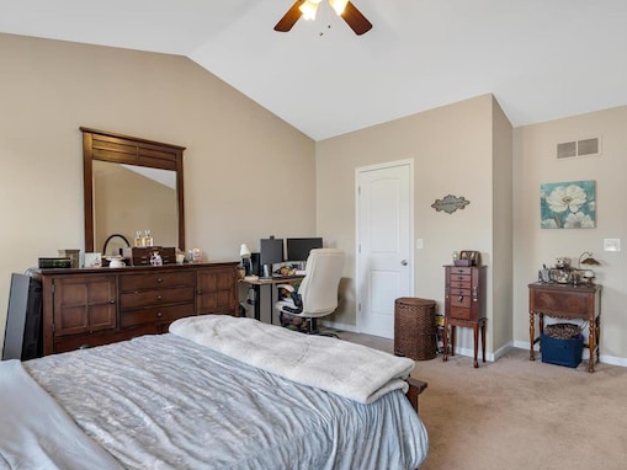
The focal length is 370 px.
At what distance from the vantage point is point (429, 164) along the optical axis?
416cm

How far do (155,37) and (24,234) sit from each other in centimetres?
207

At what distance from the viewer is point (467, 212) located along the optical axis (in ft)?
12.6

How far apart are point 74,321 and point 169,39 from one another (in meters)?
2.65

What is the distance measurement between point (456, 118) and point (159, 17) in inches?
115

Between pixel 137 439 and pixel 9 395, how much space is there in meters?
0.62

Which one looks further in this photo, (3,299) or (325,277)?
(325,277)

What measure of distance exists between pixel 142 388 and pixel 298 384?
596 millimetres

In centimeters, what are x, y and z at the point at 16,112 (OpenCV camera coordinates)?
(-240, -99, 317)

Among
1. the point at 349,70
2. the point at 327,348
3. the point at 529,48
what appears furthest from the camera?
the point at 349,70

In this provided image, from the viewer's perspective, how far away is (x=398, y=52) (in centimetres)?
339

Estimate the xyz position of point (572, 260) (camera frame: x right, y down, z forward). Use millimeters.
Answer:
(2676, 262, 3721)

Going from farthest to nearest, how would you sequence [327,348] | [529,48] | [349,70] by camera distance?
[349,70], [529,48], [327,348]

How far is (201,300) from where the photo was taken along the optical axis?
3.71m

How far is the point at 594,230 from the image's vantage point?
142 inches

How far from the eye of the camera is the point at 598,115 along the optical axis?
3.60m

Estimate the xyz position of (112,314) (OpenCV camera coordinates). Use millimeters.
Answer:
(-1649, 659, 3149)

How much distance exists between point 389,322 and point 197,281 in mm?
2332

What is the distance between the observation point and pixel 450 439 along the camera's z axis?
2.21 metres

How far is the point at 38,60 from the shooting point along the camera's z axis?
329 centimetres

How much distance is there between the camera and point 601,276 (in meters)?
3.56

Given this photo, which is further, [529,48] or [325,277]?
[325,277]

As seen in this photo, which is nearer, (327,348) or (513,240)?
(327,348)
